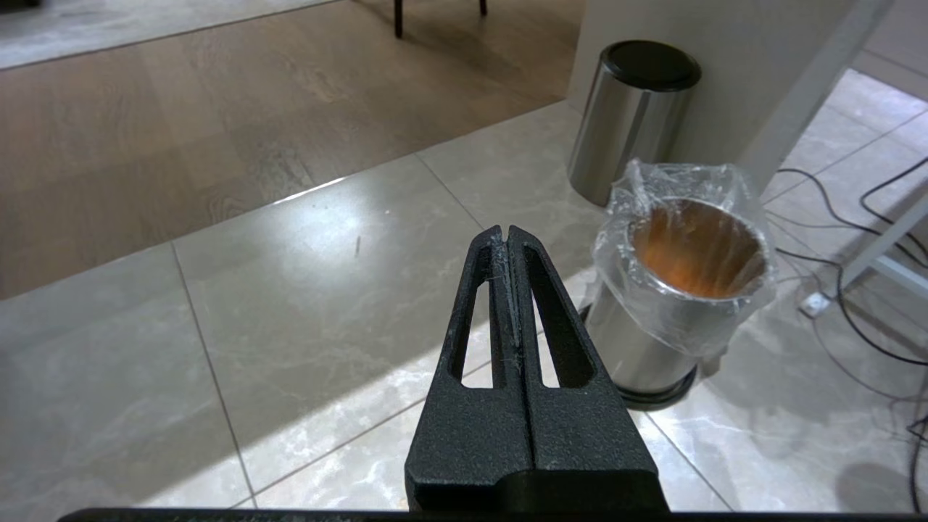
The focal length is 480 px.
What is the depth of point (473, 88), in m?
1.513
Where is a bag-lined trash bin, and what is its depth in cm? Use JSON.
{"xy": [684, 247], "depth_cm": 76.2}
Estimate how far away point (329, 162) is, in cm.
125.9
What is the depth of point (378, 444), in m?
0.769
